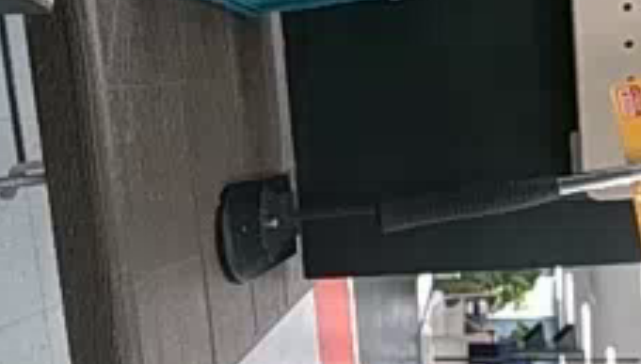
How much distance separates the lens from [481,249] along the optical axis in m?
0.550

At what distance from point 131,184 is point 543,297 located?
16.269 feet

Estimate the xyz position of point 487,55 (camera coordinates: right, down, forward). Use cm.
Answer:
(14.4, -11.0, 53.1)

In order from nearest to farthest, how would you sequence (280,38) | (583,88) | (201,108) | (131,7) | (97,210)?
(97,210) < (131,7) < (201,108) < (583,88) < (280,38)

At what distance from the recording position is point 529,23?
0.520 metres

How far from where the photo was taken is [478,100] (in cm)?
53.5

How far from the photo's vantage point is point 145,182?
1.122ft

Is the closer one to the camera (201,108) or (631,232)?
(201,108)

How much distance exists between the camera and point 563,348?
4.806 metres

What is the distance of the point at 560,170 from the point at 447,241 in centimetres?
11.6

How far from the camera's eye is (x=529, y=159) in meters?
0.526

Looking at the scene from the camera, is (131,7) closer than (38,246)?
Yes

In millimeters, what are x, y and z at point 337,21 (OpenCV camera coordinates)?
(16, -146, 560)

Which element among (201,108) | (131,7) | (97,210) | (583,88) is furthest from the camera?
(583,88)

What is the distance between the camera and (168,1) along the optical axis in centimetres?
38.3

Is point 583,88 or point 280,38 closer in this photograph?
point 583,88

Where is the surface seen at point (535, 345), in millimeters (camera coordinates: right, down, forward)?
(1731, 1323, 4858)

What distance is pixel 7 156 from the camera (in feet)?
3.873

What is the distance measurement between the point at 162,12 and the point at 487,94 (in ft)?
0.949

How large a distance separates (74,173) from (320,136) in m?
0.293

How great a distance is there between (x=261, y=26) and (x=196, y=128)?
17.3 centimetres

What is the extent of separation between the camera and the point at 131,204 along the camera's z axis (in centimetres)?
32.5

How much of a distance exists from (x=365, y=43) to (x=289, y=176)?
0.139 metres
